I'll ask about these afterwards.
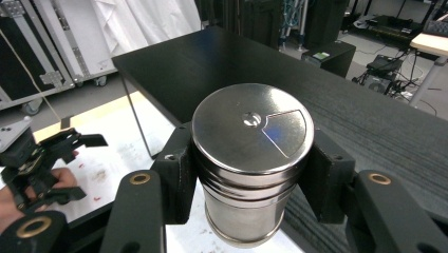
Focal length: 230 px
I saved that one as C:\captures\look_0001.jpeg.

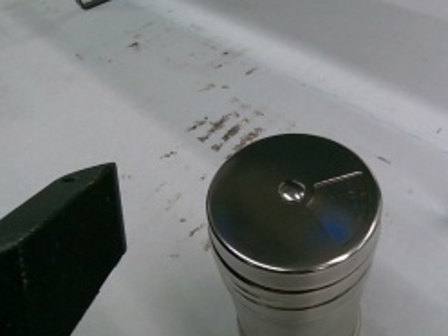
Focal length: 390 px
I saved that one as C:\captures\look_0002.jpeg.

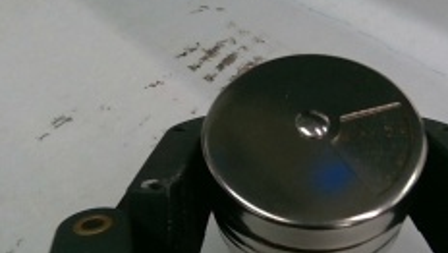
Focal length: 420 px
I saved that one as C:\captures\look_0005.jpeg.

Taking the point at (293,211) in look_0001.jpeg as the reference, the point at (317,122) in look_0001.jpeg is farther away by 6.6 centimetres.
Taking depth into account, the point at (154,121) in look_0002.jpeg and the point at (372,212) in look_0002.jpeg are 18.1 centimetres apart.
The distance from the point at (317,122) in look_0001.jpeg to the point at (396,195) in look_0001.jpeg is 17.0 centimetres.
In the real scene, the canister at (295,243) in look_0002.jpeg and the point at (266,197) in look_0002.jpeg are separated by 1.3 centimetres, point to point.
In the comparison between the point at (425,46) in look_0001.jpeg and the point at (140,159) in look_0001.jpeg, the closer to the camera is the point at (140,159) in look_0001.jpeg.
